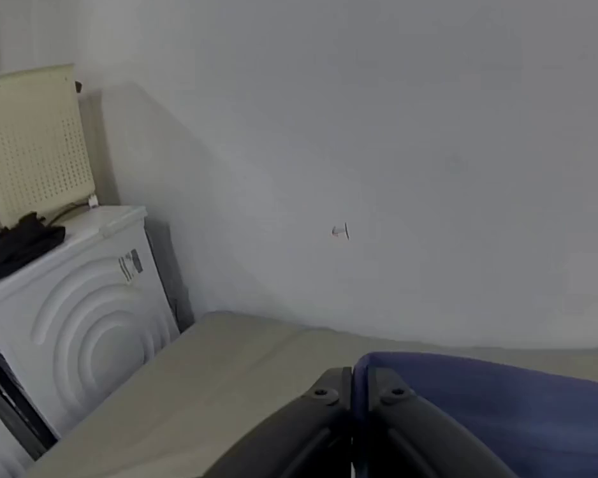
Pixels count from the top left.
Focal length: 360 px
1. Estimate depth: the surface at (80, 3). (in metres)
1.053 m.
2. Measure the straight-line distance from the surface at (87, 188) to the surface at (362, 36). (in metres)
0.974 m.
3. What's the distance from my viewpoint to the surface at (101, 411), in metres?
0.734 m.
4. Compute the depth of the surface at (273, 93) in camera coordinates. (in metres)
0.840 m.
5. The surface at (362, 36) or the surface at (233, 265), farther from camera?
The surface at (233, 265).
